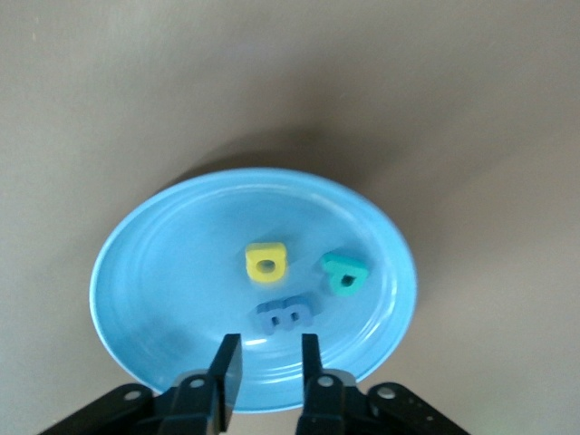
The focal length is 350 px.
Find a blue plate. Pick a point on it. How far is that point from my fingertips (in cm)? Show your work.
Where the fingertips would meet: pixel (270, 354), depth ~ 16.4 cm
Blue plate: pixel (172, 285), depth ~ 22.1 cm
Ahead = object depth - fingertip depth = 22.1 - 16.4 = 5.7 cm
Right of the fingertips ~ -6.6 cm
Down from the fingertips ~ -2.2 cm
Straight-line distance = sqrt(ahead**2 + right**2 + down**2) = sqrt(5.7**2 + (-6.6)**2 + (-2.2)**2) = 9.0 cm
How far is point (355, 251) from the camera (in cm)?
21.8
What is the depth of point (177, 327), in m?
0.236
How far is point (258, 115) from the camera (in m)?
0.180
